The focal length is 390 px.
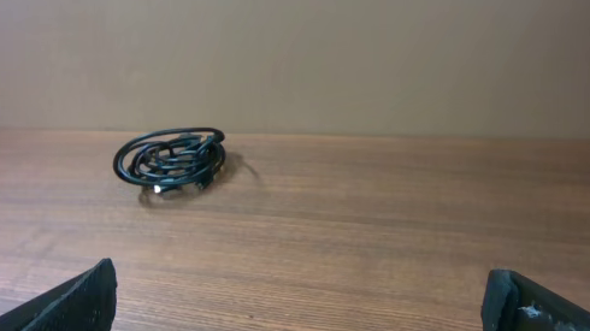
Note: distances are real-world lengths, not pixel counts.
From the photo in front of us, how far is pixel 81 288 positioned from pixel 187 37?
59.7cm

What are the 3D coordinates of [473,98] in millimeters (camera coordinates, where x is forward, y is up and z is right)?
(567, 100, 266)

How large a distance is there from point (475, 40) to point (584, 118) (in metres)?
0.200

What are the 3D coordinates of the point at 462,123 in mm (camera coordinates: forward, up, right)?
(587, 65, 258)

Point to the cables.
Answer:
[170,161]

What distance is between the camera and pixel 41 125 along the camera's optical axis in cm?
76.5

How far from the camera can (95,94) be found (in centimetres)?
70.5

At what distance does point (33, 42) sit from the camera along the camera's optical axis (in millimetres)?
682

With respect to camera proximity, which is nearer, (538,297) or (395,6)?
(538,297)

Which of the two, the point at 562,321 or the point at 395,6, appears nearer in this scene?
the point at 562,321

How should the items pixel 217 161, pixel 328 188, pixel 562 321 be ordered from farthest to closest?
pixel 217 161 > pixel 328 188 > pixel 562 321

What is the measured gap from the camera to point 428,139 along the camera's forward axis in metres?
0.592

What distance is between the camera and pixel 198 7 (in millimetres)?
592

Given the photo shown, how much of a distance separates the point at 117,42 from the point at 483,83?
0.586 metres

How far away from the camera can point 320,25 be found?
56.5 cm

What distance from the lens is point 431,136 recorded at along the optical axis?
600 millimetres

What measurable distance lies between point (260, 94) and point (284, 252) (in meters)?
0.322

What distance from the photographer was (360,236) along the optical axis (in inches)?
15.96
